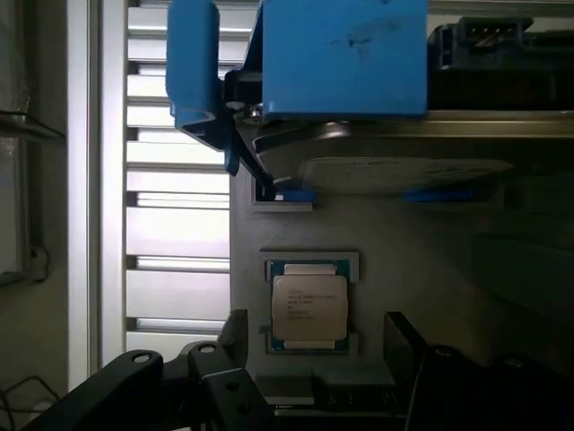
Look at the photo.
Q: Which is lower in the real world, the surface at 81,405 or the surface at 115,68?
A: The surface at 115,68 is lower.
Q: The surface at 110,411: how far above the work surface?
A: Its height is 5.4 inches.
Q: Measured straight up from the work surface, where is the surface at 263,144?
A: Its height is 5.3 inches.
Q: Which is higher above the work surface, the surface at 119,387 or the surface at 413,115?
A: It's the surface at 413,115.
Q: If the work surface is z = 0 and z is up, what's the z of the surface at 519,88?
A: Its height is 5.9 inches.
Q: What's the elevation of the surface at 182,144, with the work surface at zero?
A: It's 0.0 inches up.
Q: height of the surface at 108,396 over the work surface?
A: Its height is 5.4 inches.
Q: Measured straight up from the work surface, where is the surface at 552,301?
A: Its height is 2.6 inches.
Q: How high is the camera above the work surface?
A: It's 8.3 inches up.
